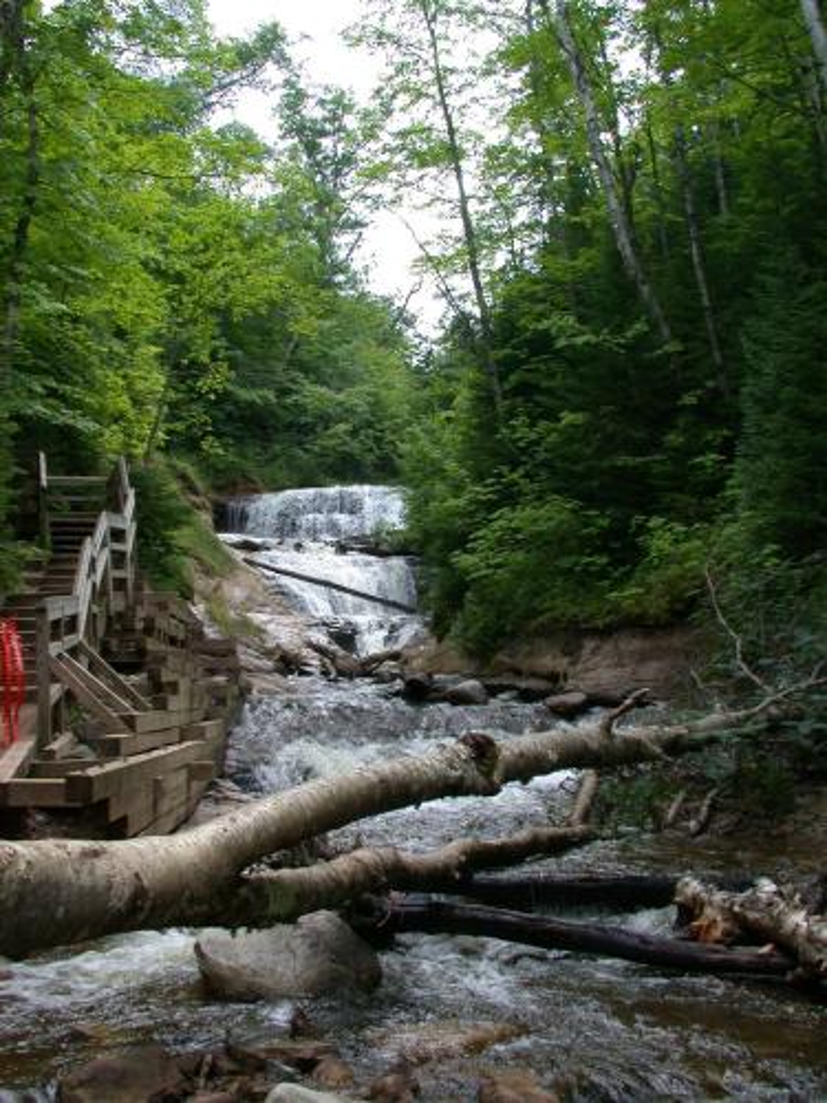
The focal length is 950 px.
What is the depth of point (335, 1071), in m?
3.924
